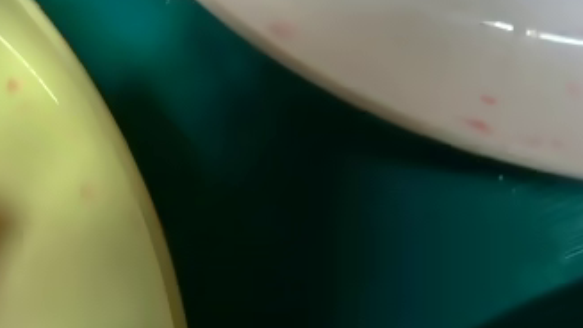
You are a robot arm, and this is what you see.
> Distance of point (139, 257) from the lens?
That's 0.096 m.
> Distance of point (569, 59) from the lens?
That's 0.086 m.
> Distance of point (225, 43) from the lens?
That's 0.097 m.
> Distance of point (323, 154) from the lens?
That's 0.096 m.
